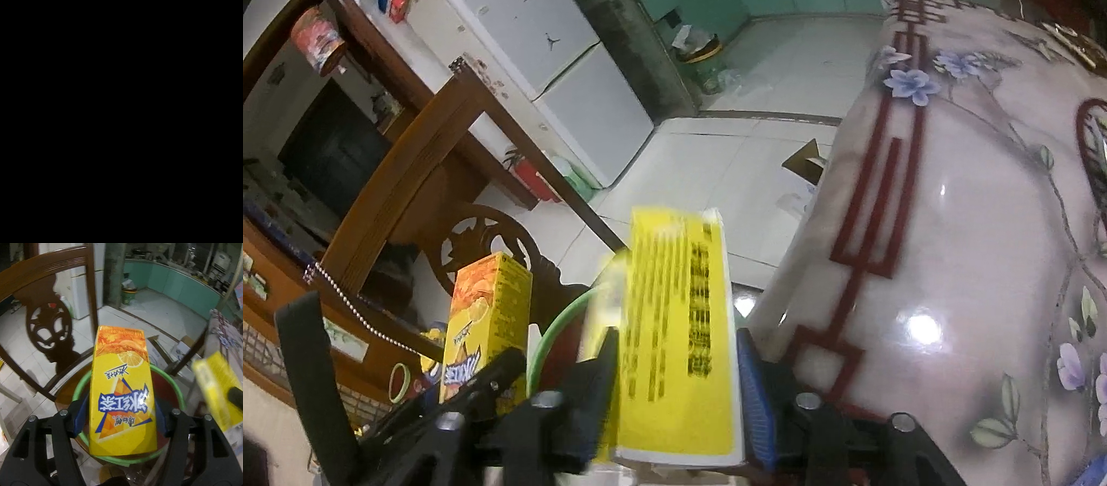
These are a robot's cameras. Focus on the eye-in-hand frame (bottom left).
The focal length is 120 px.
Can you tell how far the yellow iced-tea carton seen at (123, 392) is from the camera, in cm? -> roughly 9.5 centimeters
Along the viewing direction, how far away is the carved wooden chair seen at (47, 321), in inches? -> roughly 11.1 inches
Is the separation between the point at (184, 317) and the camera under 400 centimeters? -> yes
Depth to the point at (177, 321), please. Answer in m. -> roughly 1.628 meters
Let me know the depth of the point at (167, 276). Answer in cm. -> roughly 178.3 centimeters
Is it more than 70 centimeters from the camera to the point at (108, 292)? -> yes
